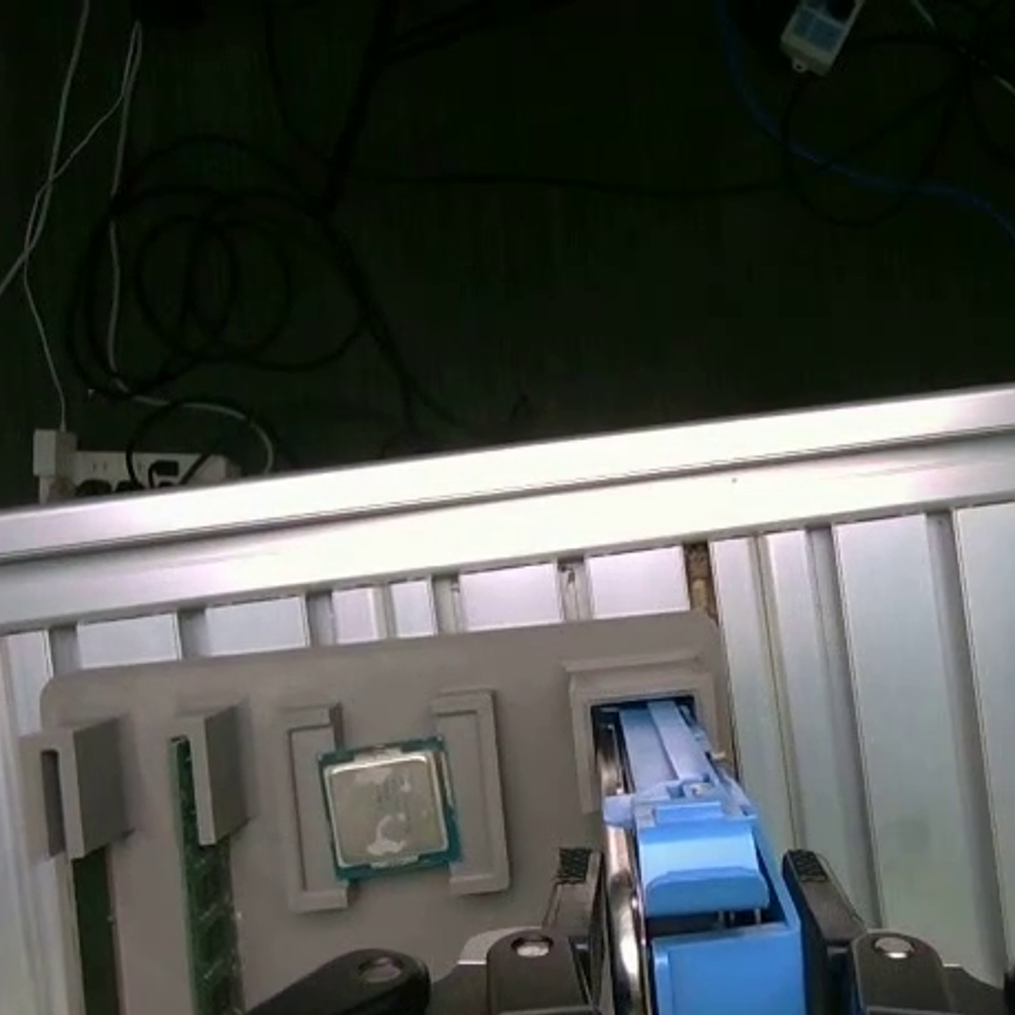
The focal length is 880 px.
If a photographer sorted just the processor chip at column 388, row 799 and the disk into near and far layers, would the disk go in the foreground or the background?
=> the foreground
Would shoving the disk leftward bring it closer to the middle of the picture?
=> yes
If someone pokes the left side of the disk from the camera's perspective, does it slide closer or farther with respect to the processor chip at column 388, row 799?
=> farther
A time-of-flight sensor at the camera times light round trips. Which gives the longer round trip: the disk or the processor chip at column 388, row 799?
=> the processor chip
